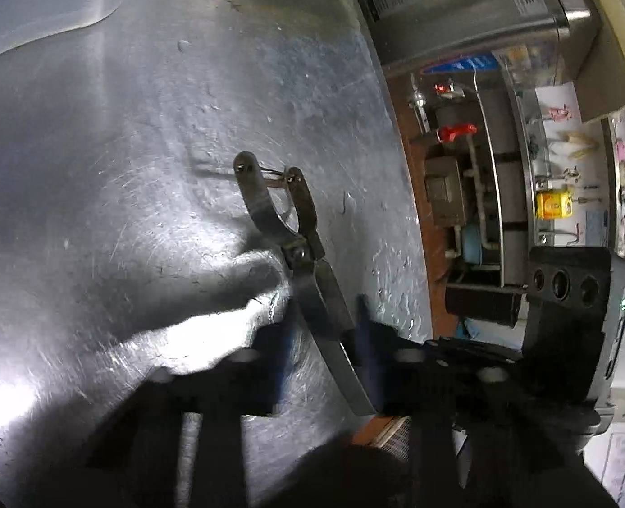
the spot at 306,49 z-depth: 17.9 centimetres.
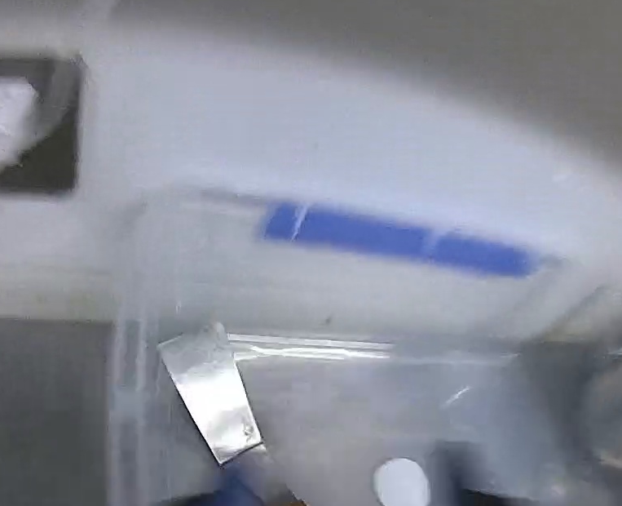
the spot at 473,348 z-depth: 48.9 centimetres.
